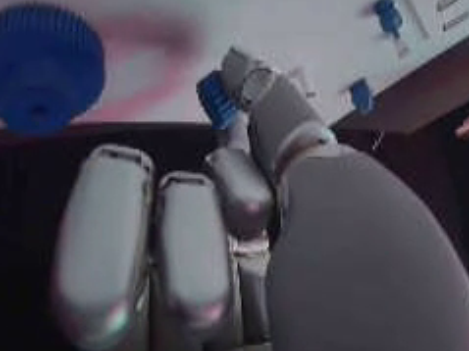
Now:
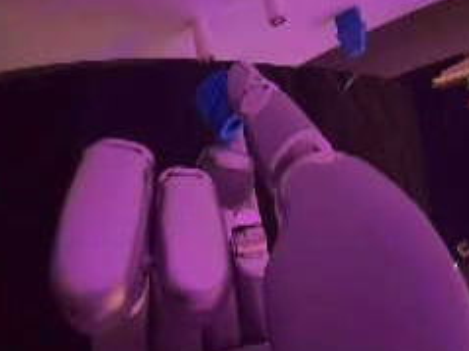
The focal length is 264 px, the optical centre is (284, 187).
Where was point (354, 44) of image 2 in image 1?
[364, 106]
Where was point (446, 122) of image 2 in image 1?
out of view
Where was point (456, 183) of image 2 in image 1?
out of view
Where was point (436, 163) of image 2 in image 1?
out of view
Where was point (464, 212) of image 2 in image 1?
out of view
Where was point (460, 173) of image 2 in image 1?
out of view
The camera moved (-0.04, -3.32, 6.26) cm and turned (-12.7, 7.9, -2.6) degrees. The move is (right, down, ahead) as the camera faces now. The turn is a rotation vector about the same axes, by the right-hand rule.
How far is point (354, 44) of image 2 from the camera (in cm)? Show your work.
Same point in image 1: (364, 106)
Lens distortion: too large to triangulate
Depth ≈ 16.2 cm
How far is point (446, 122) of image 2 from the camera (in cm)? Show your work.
Same point in image 1: out of view, so can't triangulate
Depth ≈ 218.0 cm
